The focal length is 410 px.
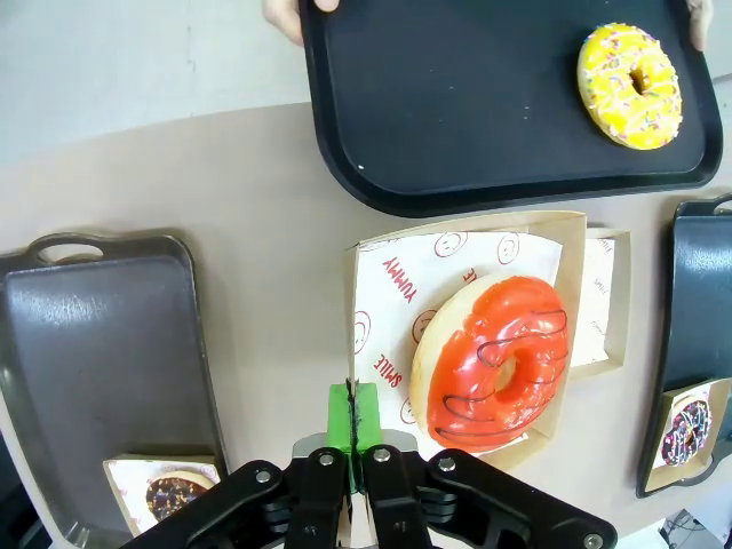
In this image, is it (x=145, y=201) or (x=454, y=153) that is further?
(x=145, y=201)

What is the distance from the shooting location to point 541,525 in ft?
0.238

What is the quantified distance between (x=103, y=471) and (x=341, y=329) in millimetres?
326

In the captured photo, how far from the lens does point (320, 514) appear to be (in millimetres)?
80

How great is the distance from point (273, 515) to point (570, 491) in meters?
0.486

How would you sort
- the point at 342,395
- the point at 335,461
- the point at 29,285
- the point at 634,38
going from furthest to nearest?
the point at 29,285, the point at 634,38, the point at 342,395, the point at 335,461

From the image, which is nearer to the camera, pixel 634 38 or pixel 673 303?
pixel 634 38

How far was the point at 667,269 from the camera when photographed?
1.248ft

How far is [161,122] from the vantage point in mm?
335

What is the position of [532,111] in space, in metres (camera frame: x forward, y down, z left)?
(0.246, -0.115, -0.116)

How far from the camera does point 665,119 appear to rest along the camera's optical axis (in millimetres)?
228

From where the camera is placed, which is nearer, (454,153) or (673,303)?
(454,153)

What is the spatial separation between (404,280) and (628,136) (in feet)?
0.690

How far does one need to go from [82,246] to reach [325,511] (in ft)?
1.211

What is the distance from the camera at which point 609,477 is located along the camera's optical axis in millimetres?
430

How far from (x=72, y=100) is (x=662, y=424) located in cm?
80.8

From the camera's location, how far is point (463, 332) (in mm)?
163

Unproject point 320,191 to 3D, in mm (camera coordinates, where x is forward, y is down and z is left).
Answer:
(356, -80, 33)

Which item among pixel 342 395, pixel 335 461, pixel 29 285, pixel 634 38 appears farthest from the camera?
pixel 29 285

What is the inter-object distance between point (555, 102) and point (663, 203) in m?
0.247

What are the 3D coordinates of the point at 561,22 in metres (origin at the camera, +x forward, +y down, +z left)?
(0.232, -0.187, -0.145)

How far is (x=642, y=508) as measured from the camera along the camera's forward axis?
45.0 centimetres

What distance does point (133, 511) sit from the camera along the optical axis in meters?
0.352
